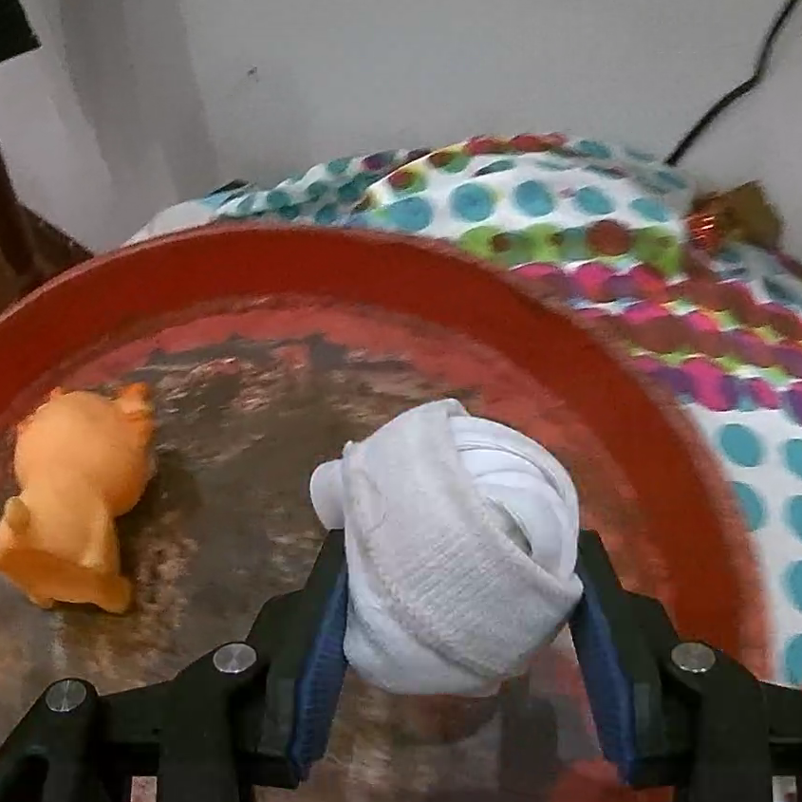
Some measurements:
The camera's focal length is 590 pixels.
For the rolled white sock @ (455, 550) to get to the orange toy pig @ (77, 502), it must be dragged across the image to the left.
Pushing the rolled white sock @ (455, 550) to the orange toy pig @ (77, 502) moves it, in depth from the camera, farther
